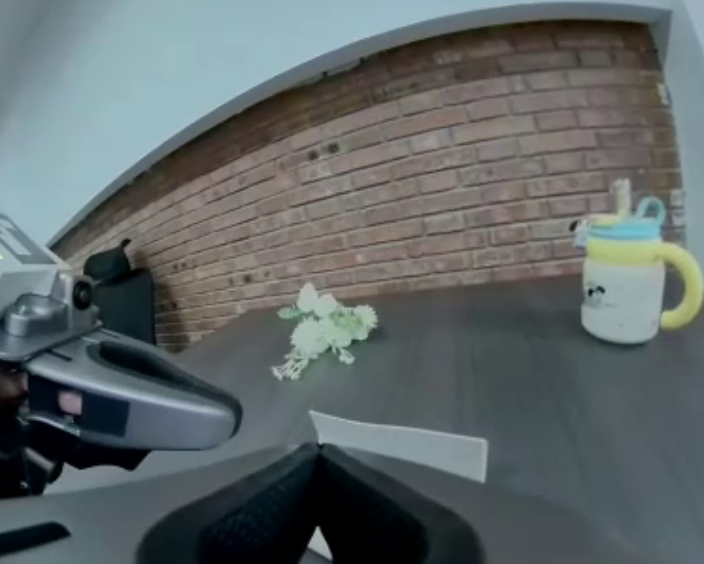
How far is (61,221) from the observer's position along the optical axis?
1.206 metres

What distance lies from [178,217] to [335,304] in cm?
97.2

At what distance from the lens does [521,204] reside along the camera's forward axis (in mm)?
740

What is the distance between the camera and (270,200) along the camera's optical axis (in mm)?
947

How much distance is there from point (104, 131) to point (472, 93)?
1431mm

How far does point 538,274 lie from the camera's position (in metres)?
0.768

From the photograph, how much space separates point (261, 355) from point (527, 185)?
80.2 cm

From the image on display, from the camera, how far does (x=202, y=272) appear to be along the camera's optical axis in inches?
44.01

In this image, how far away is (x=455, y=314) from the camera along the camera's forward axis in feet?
1.782

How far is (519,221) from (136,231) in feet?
5.196

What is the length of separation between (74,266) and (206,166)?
59.88 inches

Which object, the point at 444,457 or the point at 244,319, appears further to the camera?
the point at 244,319

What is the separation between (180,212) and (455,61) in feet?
3.696

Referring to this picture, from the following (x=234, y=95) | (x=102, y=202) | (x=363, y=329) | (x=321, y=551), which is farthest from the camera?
(x=102, y=202)

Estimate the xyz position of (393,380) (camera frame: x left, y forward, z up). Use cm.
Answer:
(-5.8, 37.1, -13.1)

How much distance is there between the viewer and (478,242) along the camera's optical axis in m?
0.800

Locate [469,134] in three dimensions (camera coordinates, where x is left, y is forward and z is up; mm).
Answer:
(-325, 734, 406)

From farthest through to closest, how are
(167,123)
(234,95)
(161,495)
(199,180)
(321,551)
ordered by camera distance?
(199,180) > (167,123) > (234,95) > (321,551) > (161,495)

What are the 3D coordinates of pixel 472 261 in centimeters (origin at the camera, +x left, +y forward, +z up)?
(-35.3, 81.6, 6.4)

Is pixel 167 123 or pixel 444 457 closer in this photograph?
pixel 444 457

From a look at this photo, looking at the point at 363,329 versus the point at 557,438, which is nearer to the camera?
the point at 557,438

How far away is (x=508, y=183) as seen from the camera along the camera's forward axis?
73.7 centimetres

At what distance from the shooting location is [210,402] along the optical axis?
118 millimetres
